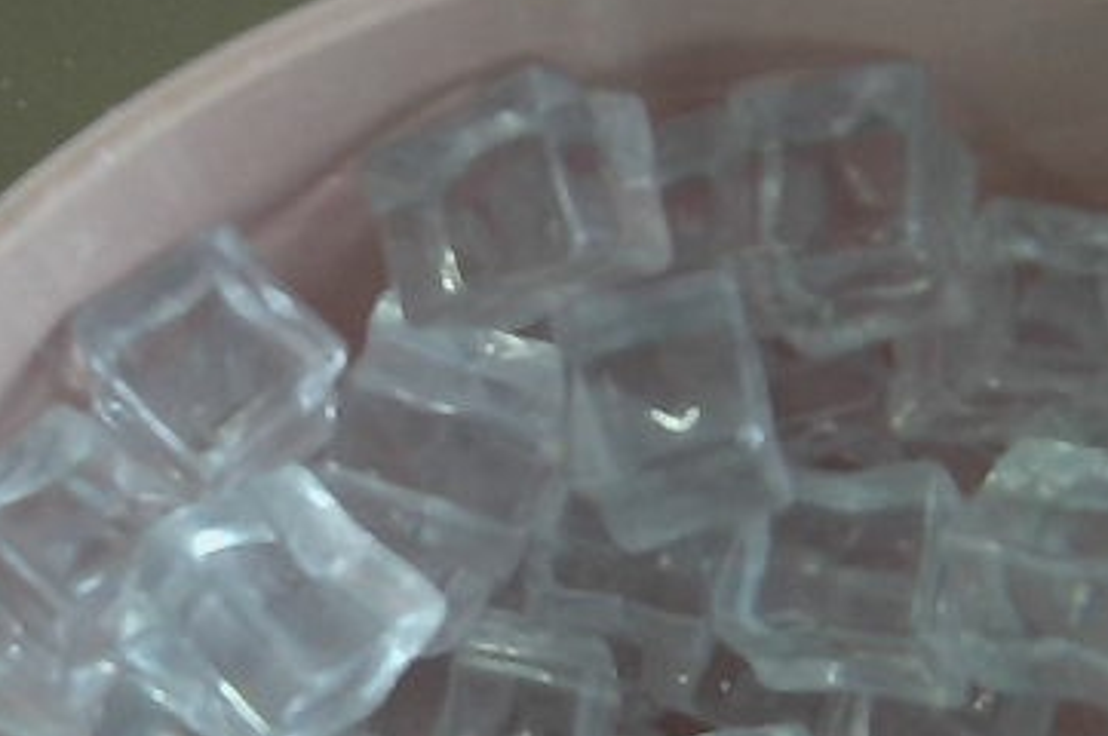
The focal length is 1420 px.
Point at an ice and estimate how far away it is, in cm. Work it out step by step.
Position in the image: (511, 203)
Edge pixels: (384, 256), (648, 146)
Apparent size = sqrt((648 - 384)**2 + (256 - 146)**2) = 286 px
True size ~ 3.0 cm
Distance = focal length * true size / apparent size = 1420 * 3.0 / 286 = 14.9 cm
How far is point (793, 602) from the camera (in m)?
0.16
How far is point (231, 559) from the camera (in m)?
0.15
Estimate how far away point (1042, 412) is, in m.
0.15
